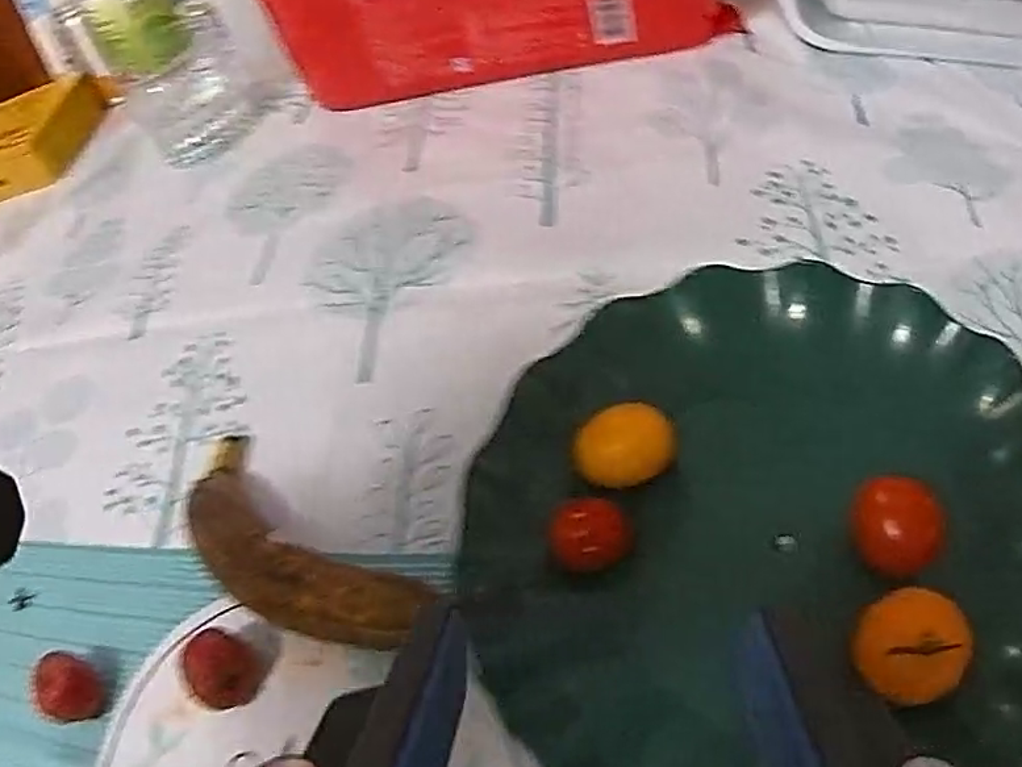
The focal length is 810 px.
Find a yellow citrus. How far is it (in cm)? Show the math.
Location: (622, 441)
Edges: (573, 463), (675, 429)
Apparent span = √((675 - 573)² + (463 - 429)²) = 108 px
Actual span ≈ 4.1 cm
Distance = focal length × actual span / apparent span = 810 × 4.1 / 108 = 30.7 cm
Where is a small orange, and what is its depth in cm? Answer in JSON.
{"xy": [914, 643], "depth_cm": 23.7}
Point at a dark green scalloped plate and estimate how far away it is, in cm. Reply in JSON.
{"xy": [785, 326], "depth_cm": 33.4}
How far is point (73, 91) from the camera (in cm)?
54.4
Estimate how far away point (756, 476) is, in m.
0.310
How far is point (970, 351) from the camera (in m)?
0.306
